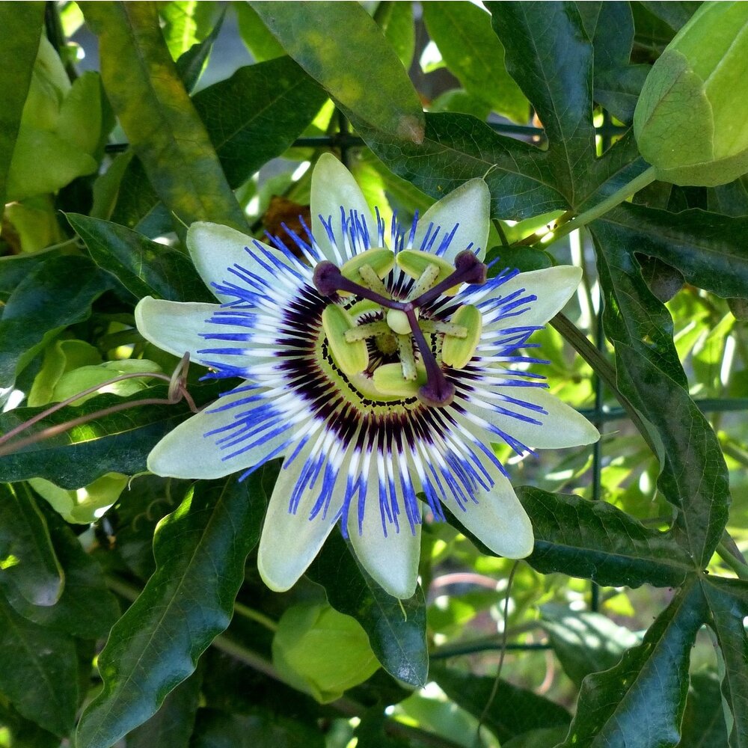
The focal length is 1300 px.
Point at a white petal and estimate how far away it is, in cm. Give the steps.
Position in the image: (292, 531)
Opposite edges: (278, 591), (307, 449)
Size in pixels = sqrt((307 - 278)^2 + (591 - 449)^2) = 145 px
Actual size: about 2.5 cm
Depth = focal length * actual size / size in pixels = 1300 * 2.5 / 145 = 22.4 cm
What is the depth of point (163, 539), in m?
0.23
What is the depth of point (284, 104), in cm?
26.2
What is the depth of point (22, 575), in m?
0.24
